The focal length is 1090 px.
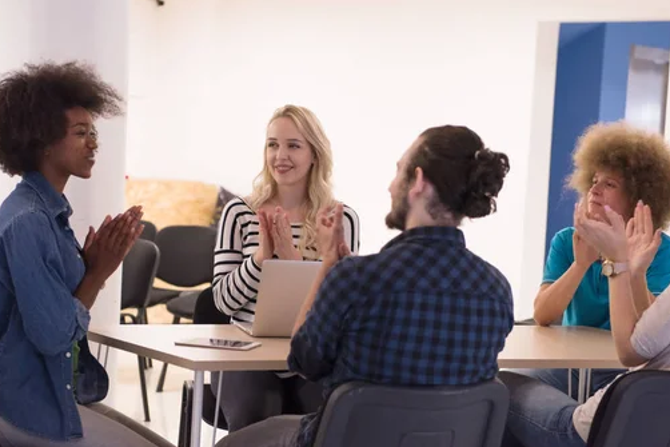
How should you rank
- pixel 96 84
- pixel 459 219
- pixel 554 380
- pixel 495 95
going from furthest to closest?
pixel 495 95 → pixel 554 380 → pixel 96 84 → pixel 459 219

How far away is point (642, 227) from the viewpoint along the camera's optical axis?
3.01m

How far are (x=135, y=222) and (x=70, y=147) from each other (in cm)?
25

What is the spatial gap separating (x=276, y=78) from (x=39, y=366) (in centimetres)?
675

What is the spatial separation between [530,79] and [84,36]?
4.74 meters

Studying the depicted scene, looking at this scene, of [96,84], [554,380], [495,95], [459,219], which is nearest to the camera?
[459,219]

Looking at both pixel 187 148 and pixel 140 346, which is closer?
pixel 140 346

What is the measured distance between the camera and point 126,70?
13.3 ft

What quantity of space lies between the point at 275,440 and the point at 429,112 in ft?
19.9

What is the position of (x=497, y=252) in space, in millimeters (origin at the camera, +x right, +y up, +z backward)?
(1224, -222, -8228)

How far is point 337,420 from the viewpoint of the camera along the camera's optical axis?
2.25 meters

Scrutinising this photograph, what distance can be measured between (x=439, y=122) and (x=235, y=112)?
6.02 feet

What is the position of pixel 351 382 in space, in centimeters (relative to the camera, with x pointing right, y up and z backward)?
(3, -33, -226)

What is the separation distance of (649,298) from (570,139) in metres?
6.02

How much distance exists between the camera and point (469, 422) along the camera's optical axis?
233 centimetres

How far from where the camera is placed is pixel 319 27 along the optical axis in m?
8.87

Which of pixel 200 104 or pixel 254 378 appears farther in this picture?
pixel 200 104

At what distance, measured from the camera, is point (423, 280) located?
2288mm

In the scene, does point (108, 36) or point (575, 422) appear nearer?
point (575, 422)

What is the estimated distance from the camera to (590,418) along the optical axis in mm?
2626

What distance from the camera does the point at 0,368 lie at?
2.49 meters

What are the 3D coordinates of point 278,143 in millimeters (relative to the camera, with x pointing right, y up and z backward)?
(-187, 263, -3588)

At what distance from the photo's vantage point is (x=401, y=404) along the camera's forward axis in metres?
2.24
